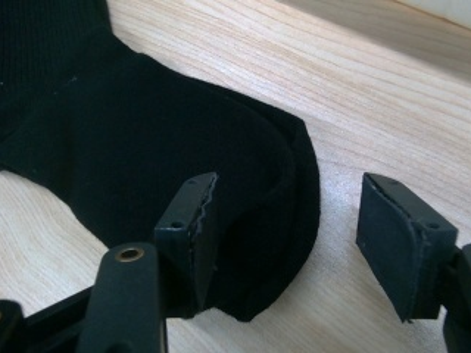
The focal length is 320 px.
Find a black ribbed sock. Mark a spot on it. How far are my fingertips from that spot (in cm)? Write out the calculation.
Where the fingertips would meet: at (286, 195), depth: about 11.2 cm
Black ribbed sock: at (102, 125), depth: about 15.4 cm
Ahead = object depth - fingertip depth = 15.4 - 11.2 = 4.2 cm
Right of the fingertips: about -8.6 cm
Down from the fingertips: about -3.1 cm
Straight-line distance = sqrt(ahead^2 + right^2 + down^2) = sqrt(4.2^2 + (-8.6)^2 + (-3.1)^2) = 10.1 cm
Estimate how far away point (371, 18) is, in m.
0.150
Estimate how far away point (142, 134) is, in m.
0.146
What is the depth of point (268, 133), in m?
0.122
